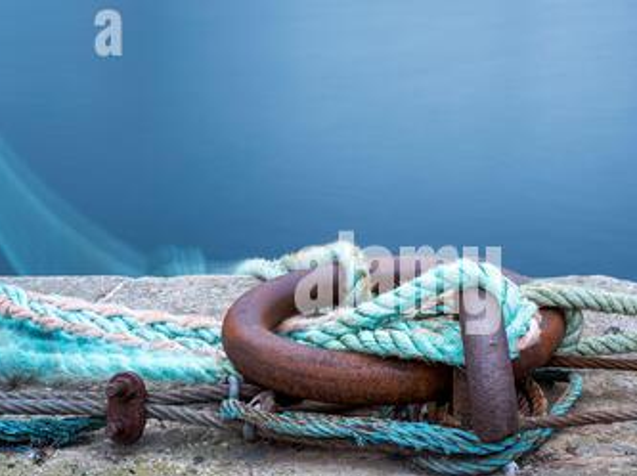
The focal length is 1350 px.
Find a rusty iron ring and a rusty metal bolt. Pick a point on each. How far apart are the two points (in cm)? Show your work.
Rusty iron ring: at (345, 366), depth ≈ 137.3 cm
Rusty metal bolt: at (127, 408), depth ≈ 141.2 cm
Gap in the image plane ≈ 23.3 cm
Depth gap = 141.2 - 137.3 = 3.9 cm
Total distance = √(gap in the image plane² + depth gap²) = √(23.3² + 3.9²) = 23.6 cm
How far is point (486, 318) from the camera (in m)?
1.35
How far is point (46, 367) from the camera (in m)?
1.61
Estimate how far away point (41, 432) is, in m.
1.46
